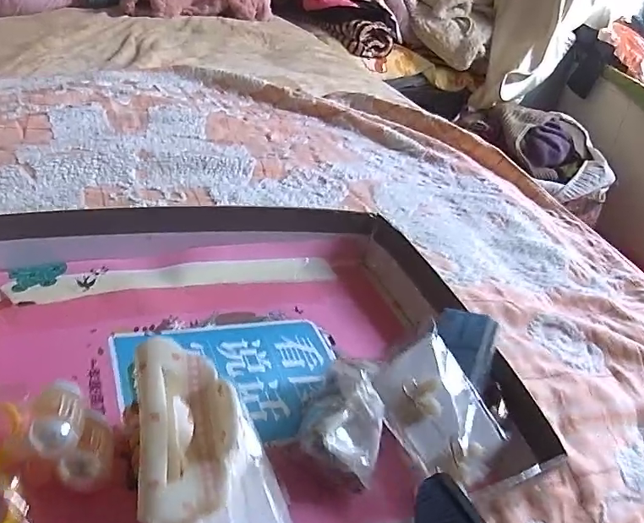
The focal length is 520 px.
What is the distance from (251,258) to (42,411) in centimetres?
20.2

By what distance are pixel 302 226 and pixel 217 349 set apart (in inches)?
5.05

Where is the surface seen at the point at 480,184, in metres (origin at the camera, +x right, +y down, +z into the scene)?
(0.201, -0.099, 0.630)

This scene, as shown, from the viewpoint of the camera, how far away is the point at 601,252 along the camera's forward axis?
56.8 cm

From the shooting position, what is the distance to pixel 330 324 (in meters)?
0.322

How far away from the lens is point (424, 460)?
0.215 meters

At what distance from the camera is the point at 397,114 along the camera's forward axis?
0.776 m

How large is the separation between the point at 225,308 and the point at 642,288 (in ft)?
1.535

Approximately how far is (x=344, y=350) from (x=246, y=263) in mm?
93

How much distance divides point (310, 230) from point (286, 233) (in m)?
0.019

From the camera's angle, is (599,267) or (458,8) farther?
(458,8)

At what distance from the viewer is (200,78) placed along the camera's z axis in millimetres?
717

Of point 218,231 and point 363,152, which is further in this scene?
point 363,152

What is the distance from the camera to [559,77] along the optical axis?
1767mm

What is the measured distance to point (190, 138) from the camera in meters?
0.532

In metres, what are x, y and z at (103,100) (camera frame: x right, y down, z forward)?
(-0.253, -0.204, 0.575)

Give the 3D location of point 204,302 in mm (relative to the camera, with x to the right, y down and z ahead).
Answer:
(-70, 24, 308)

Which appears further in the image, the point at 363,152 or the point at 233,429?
the point at 363,152

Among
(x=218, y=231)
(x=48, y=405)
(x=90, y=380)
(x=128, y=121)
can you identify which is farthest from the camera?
(x=128, y=121)

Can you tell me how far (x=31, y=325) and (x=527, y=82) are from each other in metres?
1.779

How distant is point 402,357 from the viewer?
0.230 m

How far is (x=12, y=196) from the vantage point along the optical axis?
0.353 m

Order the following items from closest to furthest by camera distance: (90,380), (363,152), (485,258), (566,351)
(90,380) < (566,351) < (485,258) < (363,152)
